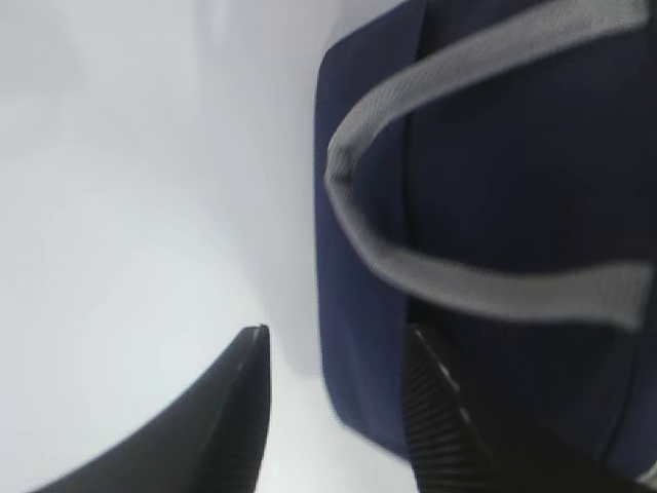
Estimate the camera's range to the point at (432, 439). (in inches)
~3.7 in
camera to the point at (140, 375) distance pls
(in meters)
~0.341 m
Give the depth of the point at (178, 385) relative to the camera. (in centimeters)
~34.3 cm
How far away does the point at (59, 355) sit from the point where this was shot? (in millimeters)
~337 mm
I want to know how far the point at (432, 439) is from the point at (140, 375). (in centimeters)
~29.3 cm
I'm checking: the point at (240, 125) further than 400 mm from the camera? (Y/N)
N
